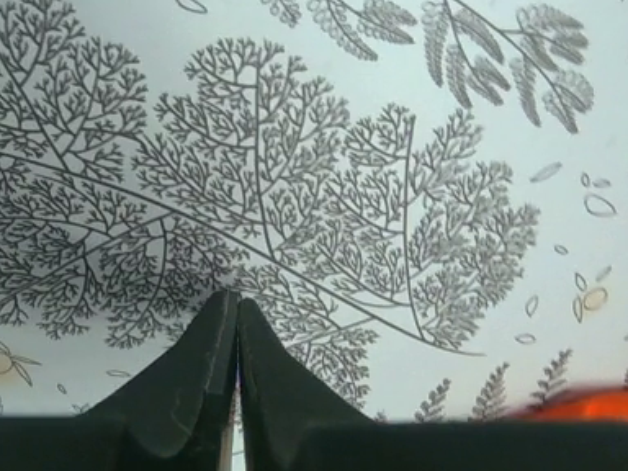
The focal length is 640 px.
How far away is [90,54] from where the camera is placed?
4.41 inches

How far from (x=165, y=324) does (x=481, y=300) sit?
83mm

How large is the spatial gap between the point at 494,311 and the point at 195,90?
0.103 m

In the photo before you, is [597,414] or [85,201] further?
[597,414]

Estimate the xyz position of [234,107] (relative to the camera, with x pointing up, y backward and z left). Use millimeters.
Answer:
(25, -125, 16)

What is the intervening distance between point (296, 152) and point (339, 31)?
0.085 feet

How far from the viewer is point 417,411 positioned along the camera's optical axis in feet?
0.633

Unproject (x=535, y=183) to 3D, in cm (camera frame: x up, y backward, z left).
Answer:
(1.2, -15.8, -5.2)

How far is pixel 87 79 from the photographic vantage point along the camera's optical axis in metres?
0.114

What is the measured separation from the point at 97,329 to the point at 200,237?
34mm

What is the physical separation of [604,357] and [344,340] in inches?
3.37

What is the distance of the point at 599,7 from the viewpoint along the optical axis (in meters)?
0.137

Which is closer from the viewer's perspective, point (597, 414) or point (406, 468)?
point (406, 468)

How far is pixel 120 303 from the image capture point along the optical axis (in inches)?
5.63

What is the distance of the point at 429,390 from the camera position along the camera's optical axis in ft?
0.620

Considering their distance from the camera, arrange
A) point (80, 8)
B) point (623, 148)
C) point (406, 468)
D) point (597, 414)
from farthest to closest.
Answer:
point (597, 414) > point (623, 148) > point (80, 8) > point (406, 468)

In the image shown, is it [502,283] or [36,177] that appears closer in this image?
[36,177]

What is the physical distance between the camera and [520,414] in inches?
8.15

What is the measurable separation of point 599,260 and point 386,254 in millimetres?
62

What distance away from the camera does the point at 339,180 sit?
14.2 centimetres

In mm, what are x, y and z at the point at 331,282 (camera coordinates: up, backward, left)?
(-11, -157, -4)

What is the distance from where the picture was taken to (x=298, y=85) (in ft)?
0.416

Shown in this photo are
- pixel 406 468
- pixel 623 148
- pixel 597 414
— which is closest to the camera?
pixel 406 468
